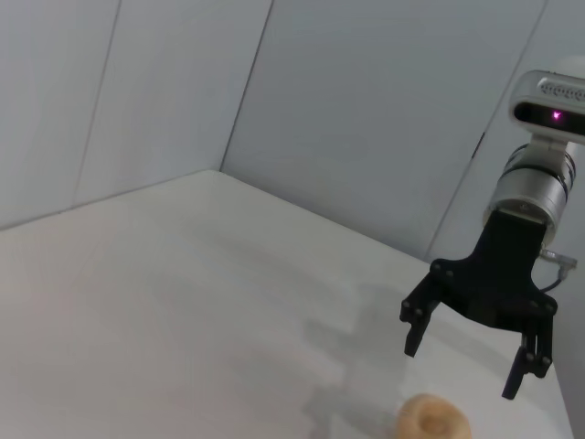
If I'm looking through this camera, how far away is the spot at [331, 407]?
47.4 cm
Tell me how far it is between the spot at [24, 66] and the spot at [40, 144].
8.5 cm
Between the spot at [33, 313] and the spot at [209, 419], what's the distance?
16.6 cm
